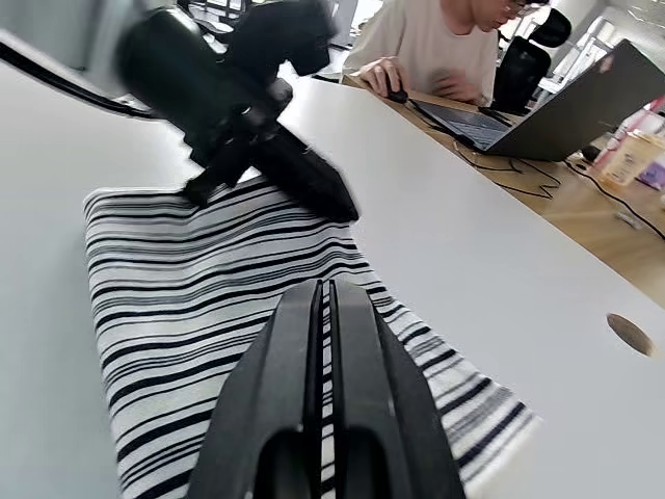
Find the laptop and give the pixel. (561, 109)
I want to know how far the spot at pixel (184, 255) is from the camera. 199 mm.
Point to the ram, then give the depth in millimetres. Not in frame.
